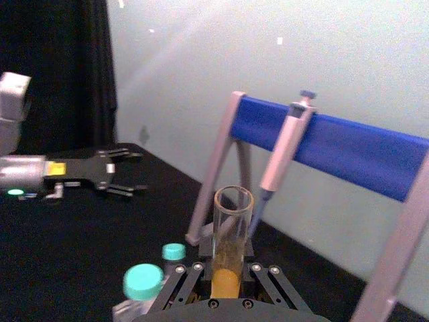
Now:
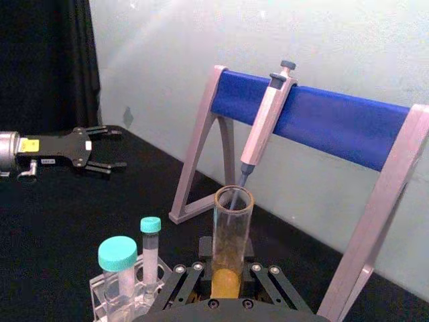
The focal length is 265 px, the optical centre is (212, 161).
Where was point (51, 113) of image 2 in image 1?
[71, 131]
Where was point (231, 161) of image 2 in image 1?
[250, 186]
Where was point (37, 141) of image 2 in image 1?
[62, 164]
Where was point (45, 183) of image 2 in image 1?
[66, 203]
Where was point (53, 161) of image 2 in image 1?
[77, 184]
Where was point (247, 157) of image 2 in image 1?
[266, 183]
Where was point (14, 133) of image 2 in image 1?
[42, 157]
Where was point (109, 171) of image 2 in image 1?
[130, 194]
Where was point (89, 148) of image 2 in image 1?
[111, 171]
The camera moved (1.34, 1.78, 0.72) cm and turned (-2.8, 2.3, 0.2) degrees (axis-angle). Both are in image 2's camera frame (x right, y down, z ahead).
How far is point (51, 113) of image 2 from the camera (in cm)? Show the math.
Match in image 1: (71, 131)
Lens distortion: small
With the camera's turn undone = (71, 131) rotated by (2.8, -2.3, -0.2) degrees = (56, 117)
Disparity in x = 56 − 51 = 5 px, too small to triangulate
Depth ≈ 93.0 cm
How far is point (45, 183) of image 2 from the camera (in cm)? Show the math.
Match in image 1: (66, 203)
Lens distortion: small
With the camera's turn undone = (66, 203) rotated by (2.8, -2.3, -0.2) degrees = (53, 191)
Disparity in x = 53 − 45 = 8 px, too small to triangulate
Depth ≈ 55.4 cm
